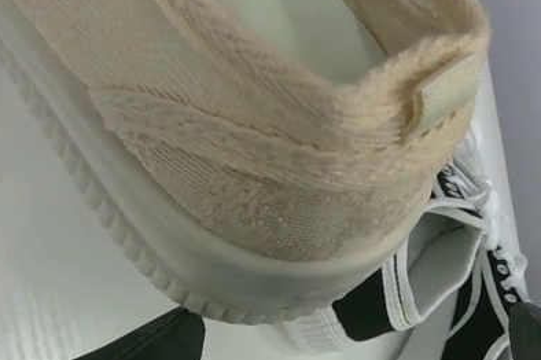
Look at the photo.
Splitting the photo into two halves along a vertical line through the gripper, is the black-and-white sneaker @ <430, 268> found in the left or right part? right
Cutting a taut straight cable from the camera to each object, which object, the beige shoe @ <186, 135> or the black-and-white sneaker @ <430, 268>, gets the longer cable? the black-and-white sneaker
Which side of the beige shoe @ <186, 135> is the midpoint between the beige shoe @ <186, 135> and the black-and-white sneaker @ <430, 268>, right or left? right
Switching sharp focus from the beige shoe @ <186, 135> to the black-and-white sneaker @ <430, 268>, should the focus distance move farther or nearer? farther
